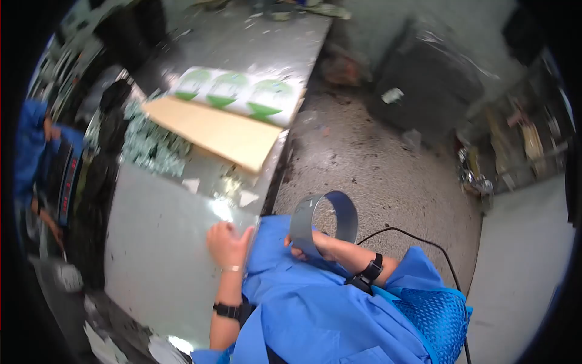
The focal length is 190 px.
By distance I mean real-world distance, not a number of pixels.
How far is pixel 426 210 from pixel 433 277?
4.525 feet

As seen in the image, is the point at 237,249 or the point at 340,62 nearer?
the point at 237,249

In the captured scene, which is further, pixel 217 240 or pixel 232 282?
pixel 217 240

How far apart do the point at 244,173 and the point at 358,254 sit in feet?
1.193

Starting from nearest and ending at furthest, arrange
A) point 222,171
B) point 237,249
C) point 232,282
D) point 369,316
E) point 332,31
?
point 369,316, point 232,282, point 237,249, point 222,171, point 332,31

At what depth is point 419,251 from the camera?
11.39 inches

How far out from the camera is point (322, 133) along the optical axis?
128.5 cm

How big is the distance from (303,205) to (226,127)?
32.5 cm

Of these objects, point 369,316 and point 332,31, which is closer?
point 369,316

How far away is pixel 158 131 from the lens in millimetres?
493

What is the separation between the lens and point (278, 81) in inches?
22.70

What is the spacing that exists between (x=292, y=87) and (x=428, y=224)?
1455 mm

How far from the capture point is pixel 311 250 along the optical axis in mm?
415

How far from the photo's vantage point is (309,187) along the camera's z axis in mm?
1219

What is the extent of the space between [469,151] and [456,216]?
73.2 cm

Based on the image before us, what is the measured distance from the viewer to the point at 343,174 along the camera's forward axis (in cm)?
126.3

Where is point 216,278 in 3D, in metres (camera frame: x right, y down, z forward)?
(-0.222, 0.272, 0.429)

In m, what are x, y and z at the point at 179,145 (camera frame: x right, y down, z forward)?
(-0.381, -0.113, 0.512)

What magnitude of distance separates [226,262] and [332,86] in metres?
1.519

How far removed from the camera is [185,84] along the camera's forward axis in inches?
21.61

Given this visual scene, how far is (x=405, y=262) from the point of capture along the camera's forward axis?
30.1 centimetres

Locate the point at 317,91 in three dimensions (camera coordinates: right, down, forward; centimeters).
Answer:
(17.2, -71.2, 137.2)

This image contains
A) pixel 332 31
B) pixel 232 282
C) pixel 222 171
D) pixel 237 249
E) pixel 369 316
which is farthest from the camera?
pixel 332 31
